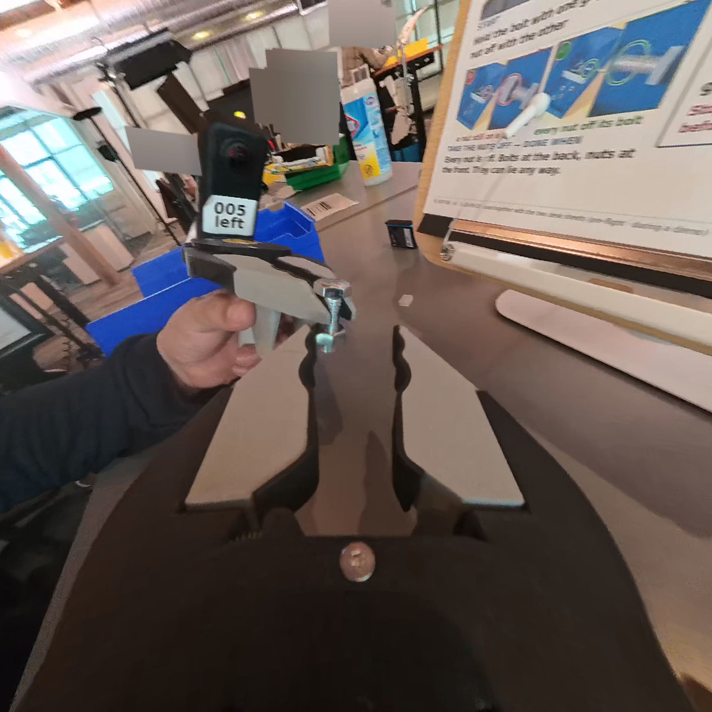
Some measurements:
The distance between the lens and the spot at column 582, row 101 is fifteen centimetres.
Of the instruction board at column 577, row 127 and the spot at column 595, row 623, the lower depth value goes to the spot at column 595, row 623.
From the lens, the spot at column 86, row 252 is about four hundred fourteen centimetres away.
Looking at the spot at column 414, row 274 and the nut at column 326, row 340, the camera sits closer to the nut at column 326, row 340.
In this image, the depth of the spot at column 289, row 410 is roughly nine centimetres.
